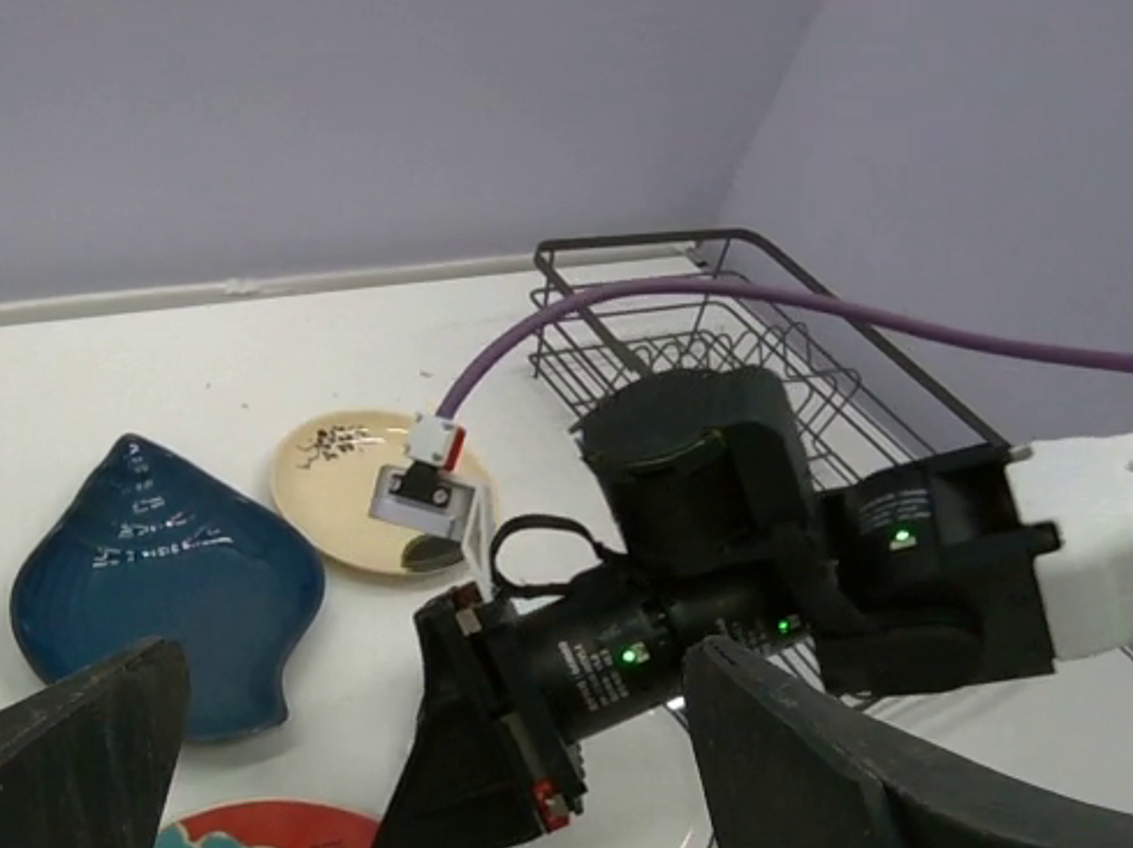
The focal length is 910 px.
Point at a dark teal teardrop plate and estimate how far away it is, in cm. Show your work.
Pixel: (163, 552)
Edge pixels: (46, 535), (288, 656)
Apparent size = √((288 − 46)² + (656 − 535)²) = 271 px
True size ≈ 14.4 cm
Distance = focal length × true size / apparent size = 910 × 14.4 / 271 = 48.4 cm
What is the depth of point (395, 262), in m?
0.828
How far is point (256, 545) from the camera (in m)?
0.526
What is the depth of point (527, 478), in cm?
66.2
